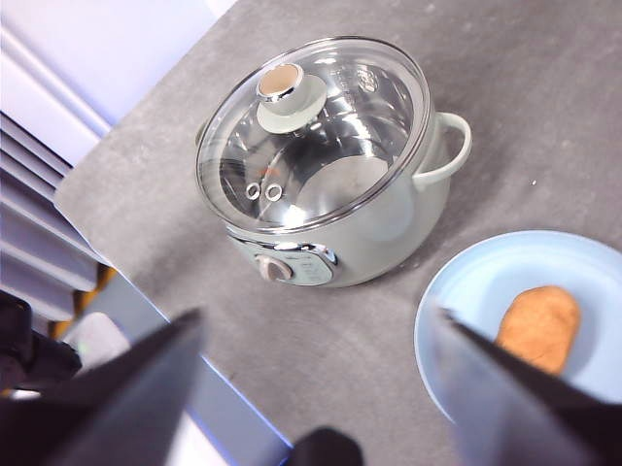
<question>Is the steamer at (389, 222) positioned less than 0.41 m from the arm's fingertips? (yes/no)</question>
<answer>yes</answer>
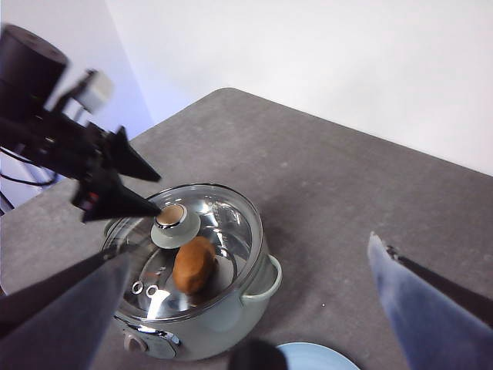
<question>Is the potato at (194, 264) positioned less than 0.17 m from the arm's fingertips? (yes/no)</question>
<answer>no</answer>
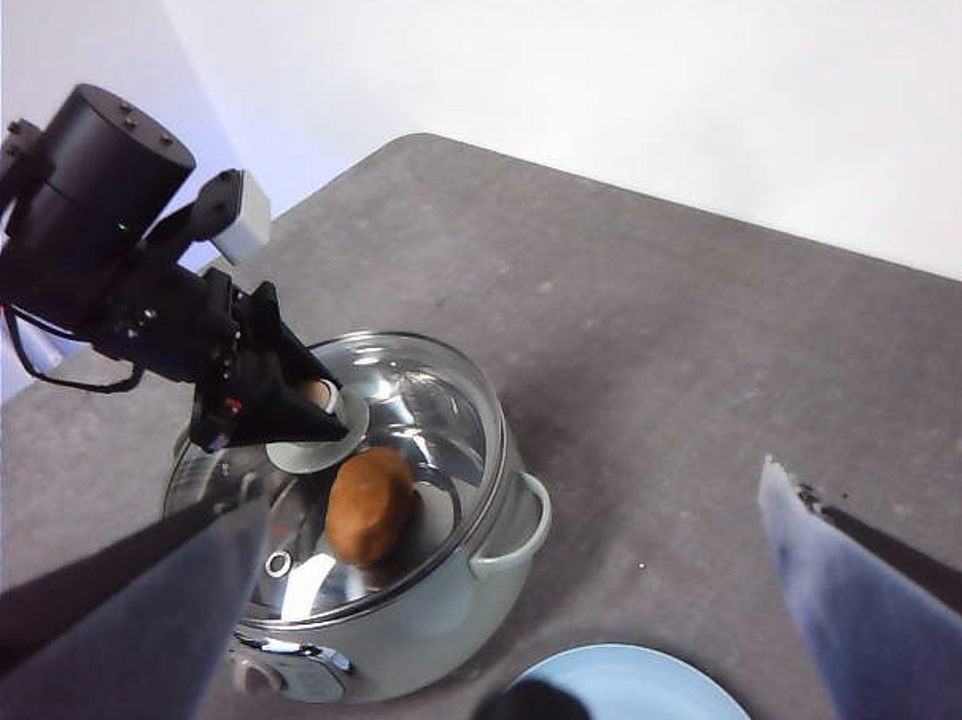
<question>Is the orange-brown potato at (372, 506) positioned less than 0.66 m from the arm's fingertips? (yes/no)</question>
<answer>yes</answer>
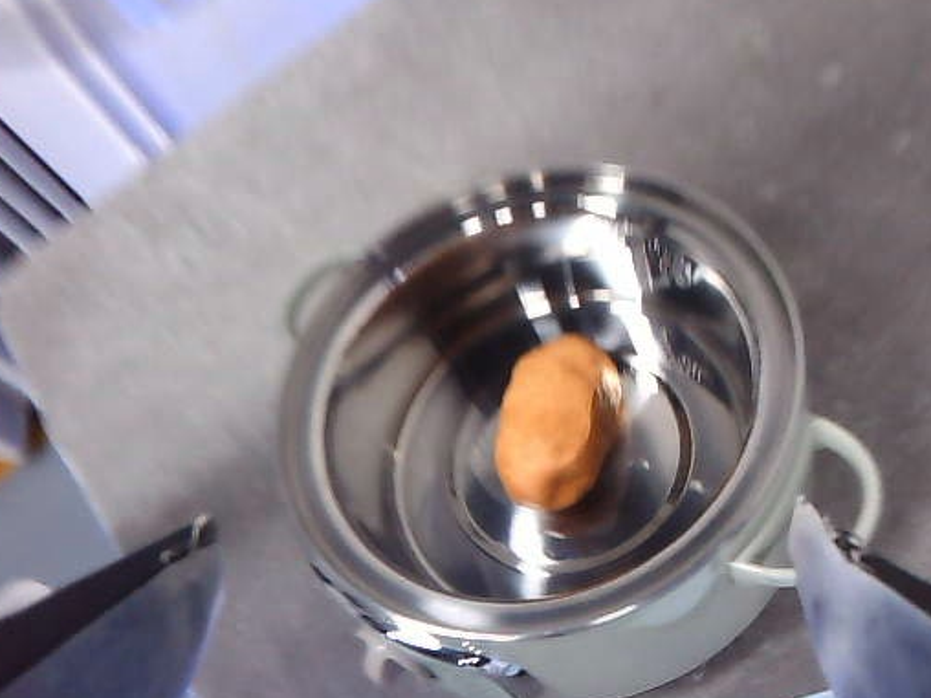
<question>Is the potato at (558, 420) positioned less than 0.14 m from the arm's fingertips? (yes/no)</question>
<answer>no</answer>
